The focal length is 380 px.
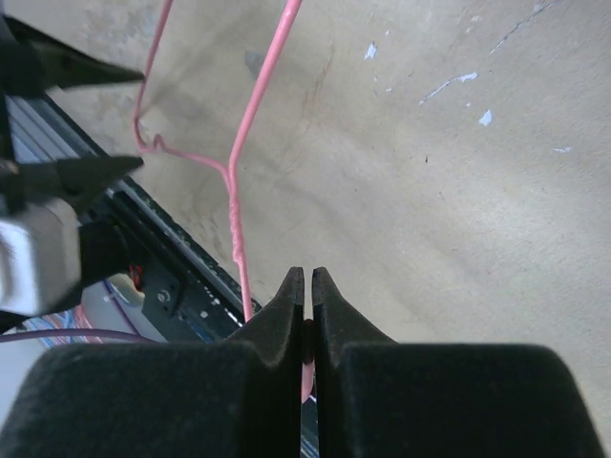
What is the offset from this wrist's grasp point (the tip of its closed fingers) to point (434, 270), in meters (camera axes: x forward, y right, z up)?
(0.080, 0.077, -0.007)

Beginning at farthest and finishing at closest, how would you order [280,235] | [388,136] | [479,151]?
[280,235], [388,136], [479,151]

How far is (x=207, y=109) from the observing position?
288 mm

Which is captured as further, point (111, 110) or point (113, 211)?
point (113, 211)

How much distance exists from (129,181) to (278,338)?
379mm

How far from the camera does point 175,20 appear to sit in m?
0.275

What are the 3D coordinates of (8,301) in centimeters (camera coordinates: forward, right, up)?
(13.4, -11.0, -2.4)

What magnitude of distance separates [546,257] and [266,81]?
0.196 m

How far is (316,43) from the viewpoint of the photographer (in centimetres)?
21.9

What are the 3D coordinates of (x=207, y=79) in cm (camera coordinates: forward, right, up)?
(27.8, -7.8, 11.5)

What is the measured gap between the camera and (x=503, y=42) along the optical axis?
16.9 cm

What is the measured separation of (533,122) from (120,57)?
1.074ft

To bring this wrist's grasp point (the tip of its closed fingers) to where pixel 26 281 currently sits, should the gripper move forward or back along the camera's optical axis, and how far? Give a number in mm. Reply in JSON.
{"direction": "back", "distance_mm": 18}

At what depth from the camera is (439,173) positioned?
0.207 m

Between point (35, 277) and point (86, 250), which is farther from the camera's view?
point (86, 250)

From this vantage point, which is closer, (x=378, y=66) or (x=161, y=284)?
(x=378, y=66)

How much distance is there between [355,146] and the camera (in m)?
0.230

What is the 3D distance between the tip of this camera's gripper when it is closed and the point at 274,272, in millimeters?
166

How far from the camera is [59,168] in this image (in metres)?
0.248

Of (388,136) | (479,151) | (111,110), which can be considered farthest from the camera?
(111,110)

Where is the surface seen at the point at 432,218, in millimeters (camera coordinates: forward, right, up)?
(218, 71, 9)

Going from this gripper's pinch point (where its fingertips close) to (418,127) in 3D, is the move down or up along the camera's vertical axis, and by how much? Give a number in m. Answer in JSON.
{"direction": "up", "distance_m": 0.074}

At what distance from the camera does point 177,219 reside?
0.365 meters

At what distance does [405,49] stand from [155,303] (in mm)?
375

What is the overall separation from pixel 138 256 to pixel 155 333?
11.8cm

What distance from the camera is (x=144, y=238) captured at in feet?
1.322

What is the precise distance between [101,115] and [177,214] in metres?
0.131
